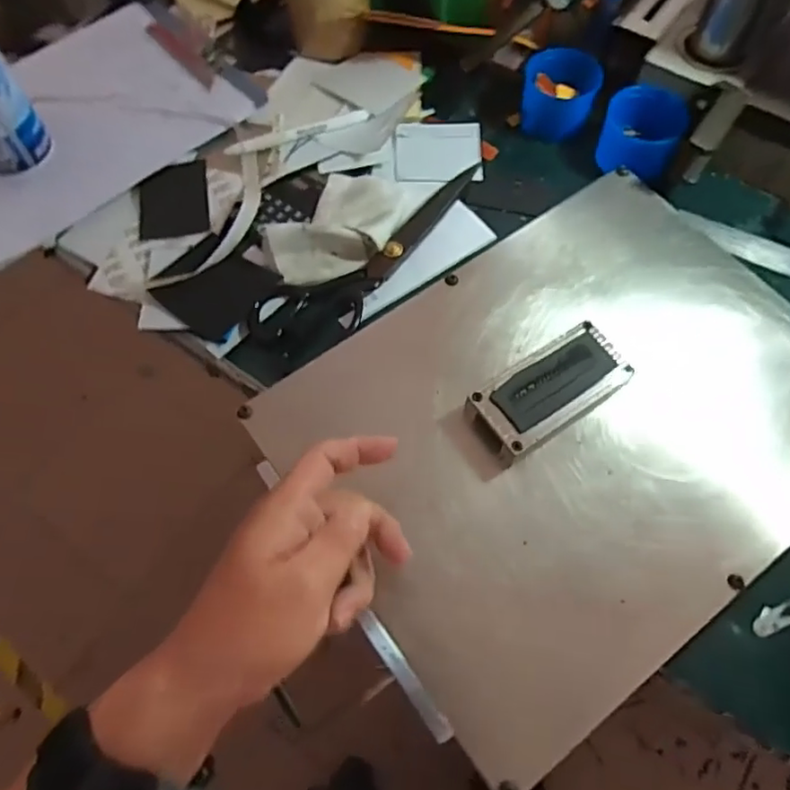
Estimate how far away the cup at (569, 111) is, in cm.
55.7
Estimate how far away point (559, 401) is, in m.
0.402
